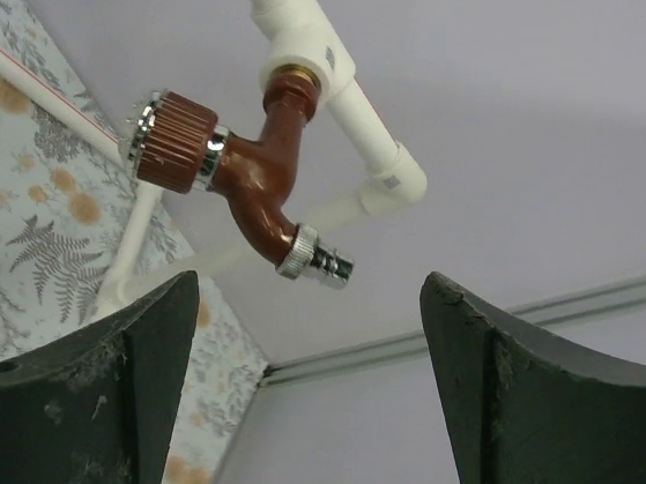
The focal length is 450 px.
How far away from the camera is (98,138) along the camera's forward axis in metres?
0.584

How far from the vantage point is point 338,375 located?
0.718 meters

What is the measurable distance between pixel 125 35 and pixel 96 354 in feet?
1.920

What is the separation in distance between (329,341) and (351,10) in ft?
1.563

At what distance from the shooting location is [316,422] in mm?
659

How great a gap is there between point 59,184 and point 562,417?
22.42 inches

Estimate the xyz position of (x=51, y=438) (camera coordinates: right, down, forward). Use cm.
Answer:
(-4.0, 2.9, 6.5)

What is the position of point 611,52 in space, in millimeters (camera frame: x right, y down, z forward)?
(293, -192, 454)

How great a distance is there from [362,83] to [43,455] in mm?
513

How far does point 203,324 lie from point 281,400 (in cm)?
18.8

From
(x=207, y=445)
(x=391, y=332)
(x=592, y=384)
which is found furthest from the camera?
(x=391, y=332)

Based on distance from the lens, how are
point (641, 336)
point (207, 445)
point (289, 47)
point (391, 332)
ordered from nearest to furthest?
1. point (289, 47)
2. point (641, 336)
3. point (207, 445)
4. point (391, 332)

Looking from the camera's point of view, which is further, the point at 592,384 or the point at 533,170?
the point at 533,170

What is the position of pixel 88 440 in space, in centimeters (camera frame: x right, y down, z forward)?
(-4.0, 3.4, 7.6)

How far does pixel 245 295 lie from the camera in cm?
71.2

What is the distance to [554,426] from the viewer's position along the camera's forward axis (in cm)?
7.0

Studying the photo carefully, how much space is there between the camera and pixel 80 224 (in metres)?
0.523

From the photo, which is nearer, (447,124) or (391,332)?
(447,124)

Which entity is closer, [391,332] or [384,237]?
[384,237]

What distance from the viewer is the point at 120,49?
56.3 centimetres

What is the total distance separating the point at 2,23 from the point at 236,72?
0.276 metres

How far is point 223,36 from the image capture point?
53.0 cm

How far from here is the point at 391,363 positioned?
68.4 cm
